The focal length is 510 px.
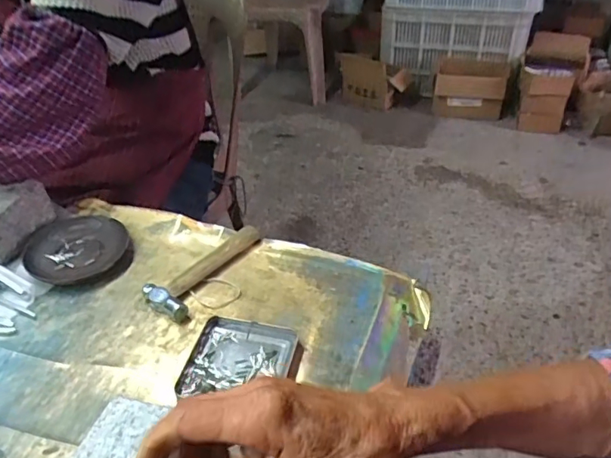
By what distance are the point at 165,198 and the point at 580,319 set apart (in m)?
1.00

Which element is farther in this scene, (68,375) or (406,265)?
(406,265)

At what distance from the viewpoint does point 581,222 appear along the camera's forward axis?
151.4cm

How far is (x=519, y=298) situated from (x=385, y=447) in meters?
1.16

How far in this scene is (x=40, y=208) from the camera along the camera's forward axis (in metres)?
0.68

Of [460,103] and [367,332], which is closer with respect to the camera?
[367,332]

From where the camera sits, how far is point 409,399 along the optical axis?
0.27 meters

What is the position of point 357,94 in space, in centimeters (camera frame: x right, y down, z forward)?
(25.4, -65.7, 250.6)

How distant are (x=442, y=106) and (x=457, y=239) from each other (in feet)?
2.98

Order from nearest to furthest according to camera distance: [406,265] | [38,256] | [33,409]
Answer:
[33,409] < [38,256] < [406,265]

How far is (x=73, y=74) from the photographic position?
661 millimetres

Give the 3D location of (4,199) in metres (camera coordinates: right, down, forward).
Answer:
(-0.377, -0.037, 0.642)

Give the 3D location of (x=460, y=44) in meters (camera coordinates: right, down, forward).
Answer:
(0.693, -0.821, 2.282)

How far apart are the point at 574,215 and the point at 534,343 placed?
556 mm

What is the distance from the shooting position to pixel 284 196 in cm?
179.8

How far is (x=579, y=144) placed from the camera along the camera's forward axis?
188.5 centimetres

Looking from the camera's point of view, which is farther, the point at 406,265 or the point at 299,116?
the point at 299,116

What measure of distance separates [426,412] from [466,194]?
1513 millimetres

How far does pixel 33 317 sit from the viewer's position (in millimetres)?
559

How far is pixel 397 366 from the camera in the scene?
50.2 centimetres

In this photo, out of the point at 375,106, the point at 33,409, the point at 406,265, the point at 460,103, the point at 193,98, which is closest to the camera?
the point at 33,409

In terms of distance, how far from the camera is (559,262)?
1383 millimetres

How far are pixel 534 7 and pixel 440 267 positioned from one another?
1212mm
